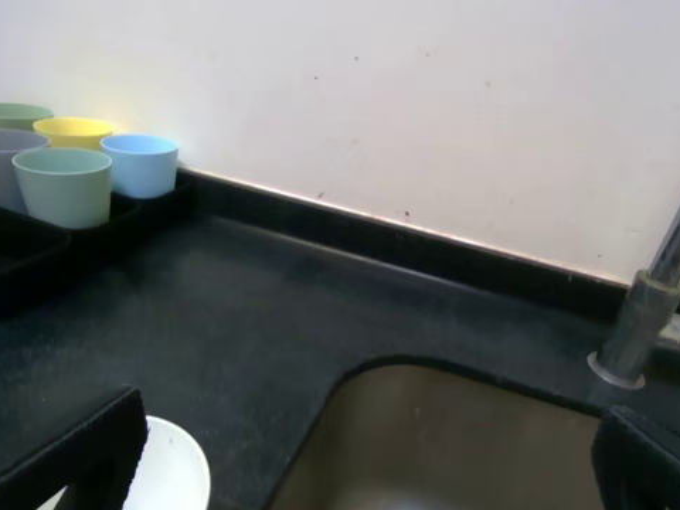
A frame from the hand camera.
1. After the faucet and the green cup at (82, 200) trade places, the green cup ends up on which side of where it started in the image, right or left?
Right
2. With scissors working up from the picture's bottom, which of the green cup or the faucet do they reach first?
The faucet
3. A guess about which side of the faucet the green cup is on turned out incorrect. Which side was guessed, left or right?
Right
